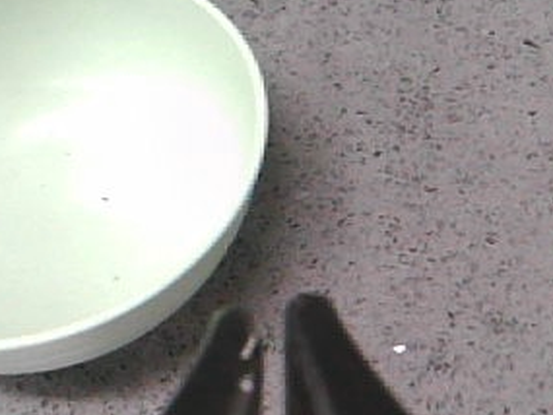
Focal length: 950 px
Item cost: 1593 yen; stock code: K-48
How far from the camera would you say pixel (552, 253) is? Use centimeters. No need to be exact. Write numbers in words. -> Thirty centimetres
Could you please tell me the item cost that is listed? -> 1593 yen
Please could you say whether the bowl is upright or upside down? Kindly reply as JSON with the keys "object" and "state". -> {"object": "bowl", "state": "upright"}
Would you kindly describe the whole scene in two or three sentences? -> A smooth, light-coloured bowl with a faint green tint is partly in view on the left, resting on a greyish-pink surface covered in dark specks. Two dark, out-of-focus gripper fingers reach in from the bottom edge. A tiny white spot shows on the surface to the right of the fingers.
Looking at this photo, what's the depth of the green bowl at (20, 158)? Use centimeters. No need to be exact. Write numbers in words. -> Thirty-two centimetres
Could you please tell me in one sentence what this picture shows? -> A pale, whitish-green bowl sits on a speckled greyish surface, with the blurry dark tips of a gripper at the bottom of the view.
